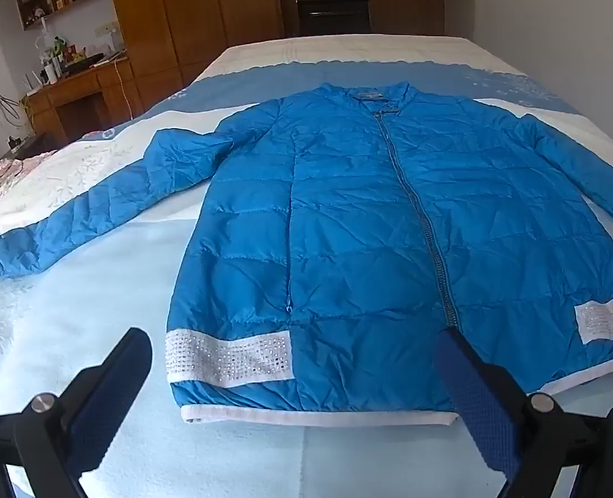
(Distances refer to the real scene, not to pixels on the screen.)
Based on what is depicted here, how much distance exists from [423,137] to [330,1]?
5.668ft

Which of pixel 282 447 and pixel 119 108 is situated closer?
pixel 282 447

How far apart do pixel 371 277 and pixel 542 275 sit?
15.7cm

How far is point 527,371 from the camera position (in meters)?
0.199

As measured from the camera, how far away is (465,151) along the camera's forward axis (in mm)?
416

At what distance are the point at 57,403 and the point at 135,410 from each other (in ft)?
0.681

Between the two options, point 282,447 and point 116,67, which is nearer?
point 282,447

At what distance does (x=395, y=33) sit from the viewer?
92.12 inches

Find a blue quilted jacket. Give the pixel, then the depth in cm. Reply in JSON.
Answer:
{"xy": [376, 228], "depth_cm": 31.0}

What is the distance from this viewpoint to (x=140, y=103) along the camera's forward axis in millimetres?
2116

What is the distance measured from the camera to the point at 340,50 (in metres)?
0.937

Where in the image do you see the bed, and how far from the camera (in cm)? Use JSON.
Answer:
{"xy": [208, 474], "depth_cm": 19.3}

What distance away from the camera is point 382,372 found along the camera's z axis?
0.700 ft

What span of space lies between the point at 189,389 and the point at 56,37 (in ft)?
11.134

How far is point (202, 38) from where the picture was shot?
6.053 ft

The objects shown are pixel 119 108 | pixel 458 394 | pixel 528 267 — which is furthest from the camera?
pixel 119 108

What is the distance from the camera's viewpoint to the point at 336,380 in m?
0.214

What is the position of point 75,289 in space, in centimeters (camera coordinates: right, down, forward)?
(-26.3, 4.8, 32.9)

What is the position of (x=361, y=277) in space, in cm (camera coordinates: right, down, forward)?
(4.4, 2.3, 27.5)
